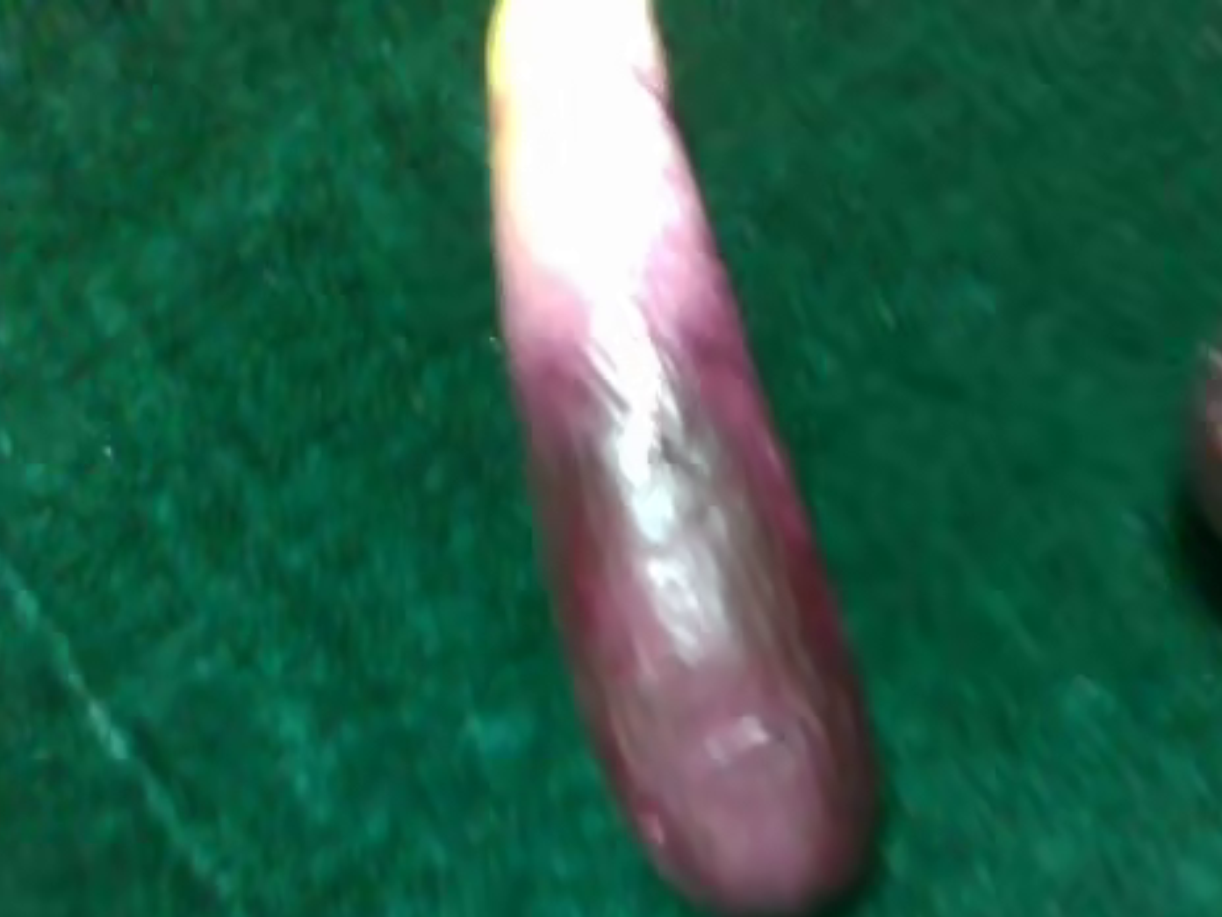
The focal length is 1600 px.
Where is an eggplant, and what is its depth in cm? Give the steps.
Position in the image: (715, 673)
Opposite edges: (531, 496), (771, 424)
Span in pixels = √((771 − 531)² + (496 − 424)²) = 251 px
Physical span ≈ 3.7 cm
Distance = focal length × physical span ÷ span in pixels = 1600 × 3.7 ÷ 251 = 23.6 cm
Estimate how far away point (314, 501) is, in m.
0.278
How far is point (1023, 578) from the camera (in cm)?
26.0
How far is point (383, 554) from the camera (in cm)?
27.7
